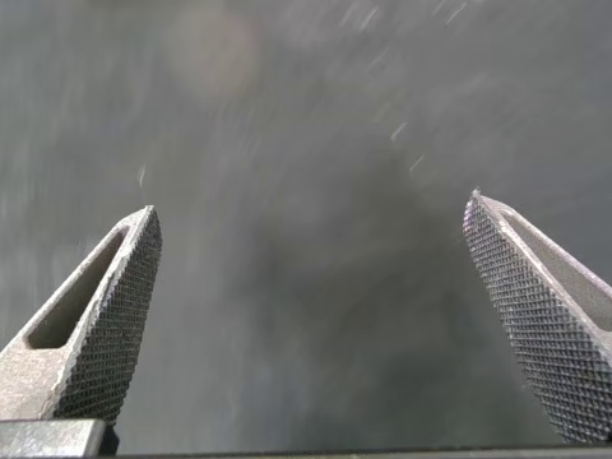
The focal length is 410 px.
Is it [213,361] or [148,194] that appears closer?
[213,361]

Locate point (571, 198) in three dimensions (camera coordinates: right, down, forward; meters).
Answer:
(0.155, -0.018, 0.251)

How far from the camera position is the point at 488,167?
259 millimetres

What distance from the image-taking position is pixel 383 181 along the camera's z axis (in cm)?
26.0

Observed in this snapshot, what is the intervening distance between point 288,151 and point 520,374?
0.594ft

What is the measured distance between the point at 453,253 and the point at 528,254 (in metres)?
0.146

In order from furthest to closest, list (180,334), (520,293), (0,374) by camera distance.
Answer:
(180,334) > (520,293) > (0,374)

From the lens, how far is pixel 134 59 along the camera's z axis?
0.305 m

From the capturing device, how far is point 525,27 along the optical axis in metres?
0.303

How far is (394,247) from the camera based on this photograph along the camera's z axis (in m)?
0.240

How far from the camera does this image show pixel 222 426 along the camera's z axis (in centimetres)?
20.5

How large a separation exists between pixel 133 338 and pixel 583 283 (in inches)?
3.93

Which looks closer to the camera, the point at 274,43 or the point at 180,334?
the point at 180,334

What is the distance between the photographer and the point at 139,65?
0.302 m

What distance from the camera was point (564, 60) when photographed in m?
0.291

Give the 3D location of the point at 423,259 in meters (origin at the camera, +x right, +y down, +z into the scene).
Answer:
(0.066, 0.017, 0.236)

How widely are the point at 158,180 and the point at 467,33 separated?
242 mm

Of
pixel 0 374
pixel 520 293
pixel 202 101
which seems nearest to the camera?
pixel 0 374

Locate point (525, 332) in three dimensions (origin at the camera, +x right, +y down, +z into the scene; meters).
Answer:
(0.050, 0.023, 0.097)

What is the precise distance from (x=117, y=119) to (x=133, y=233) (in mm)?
219

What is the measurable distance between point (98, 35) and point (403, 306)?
306mm

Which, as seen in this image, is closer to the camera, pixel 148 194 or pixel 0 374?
pixel 0 374

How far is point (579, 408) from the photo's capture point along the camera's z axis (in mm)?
80
